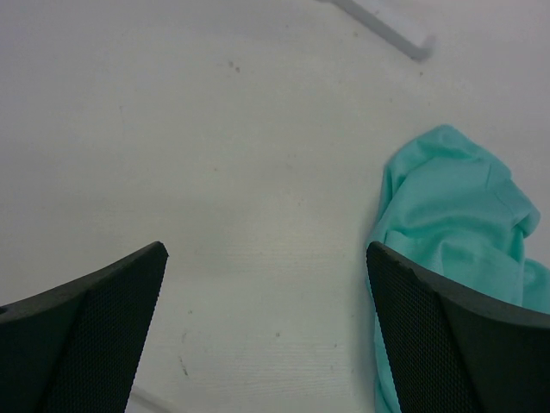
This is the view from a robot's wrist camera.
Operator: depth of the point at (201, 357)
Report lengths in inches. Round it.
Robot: 13in
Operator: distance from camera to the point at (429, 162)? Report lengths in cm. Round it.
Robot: 41cm
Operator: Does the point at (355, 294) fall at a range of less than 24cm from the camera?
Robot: No
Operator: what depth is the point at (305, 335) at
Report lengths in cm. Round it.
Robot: 36cm
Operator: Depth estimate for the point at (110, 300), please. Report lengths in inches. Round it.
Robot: 4in
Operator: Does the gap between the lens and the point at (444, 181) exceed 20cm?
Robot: Yes
